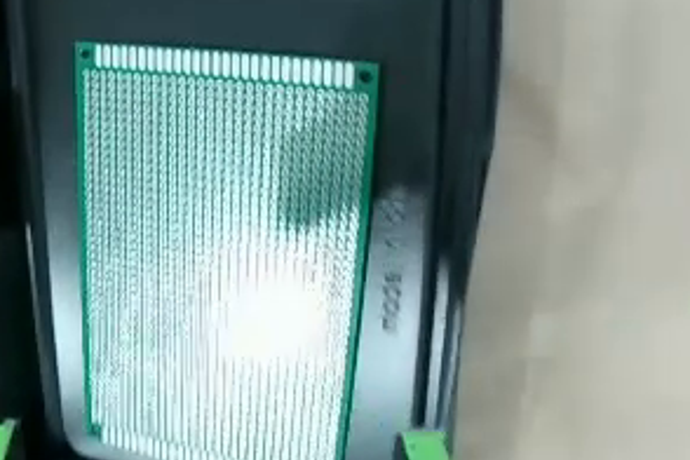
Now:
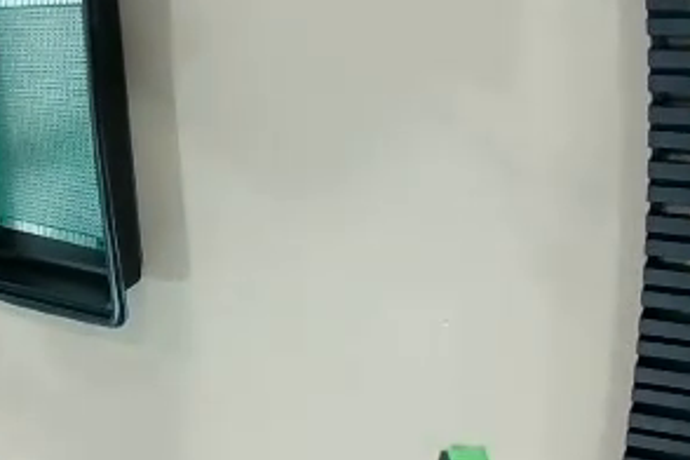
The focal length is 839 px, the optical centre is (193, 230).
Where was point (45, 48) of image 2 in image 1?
[253, 154]
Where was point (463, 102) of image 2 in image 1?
out of view
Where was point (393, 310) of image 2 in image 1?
out of view
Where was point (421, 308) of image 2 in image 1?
out of view
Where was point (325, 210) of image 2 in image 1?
out of view
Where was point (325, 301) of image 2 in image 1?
out of view
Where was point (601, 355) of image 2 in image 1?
out of view
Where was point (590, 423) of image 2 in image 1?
out of view
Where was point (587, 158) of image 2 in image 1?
out of view
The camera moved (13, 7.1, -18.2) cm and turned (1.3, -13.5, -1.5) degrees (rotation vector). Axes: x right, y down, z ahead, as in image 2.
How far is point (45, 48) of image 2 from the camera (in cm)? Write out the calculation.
Same point in image 1: (253, 154)
Lens distortion: small
With the camera's turn undone = (253, 154) rotated by (-1.3, 13.5, 1.5) degrees = (461, 174)
Parallax in x = 461 - 45 = 416 px
Pixels from centre = 461 - 193 = 268 px
Depth = (focal length * move right - pixels from centre * move ahead) / parallax = (839 * 13 - 268 * (-18.2)) / 416 = (10907 - (-4877.6)) / 416 = 15784.6 / 416 = 37.9 cm
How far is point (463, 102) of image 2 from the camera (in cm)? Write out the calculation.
Same point in image 1: out of view, so can't triangulate
Estimated depth ~ 26.9 cm
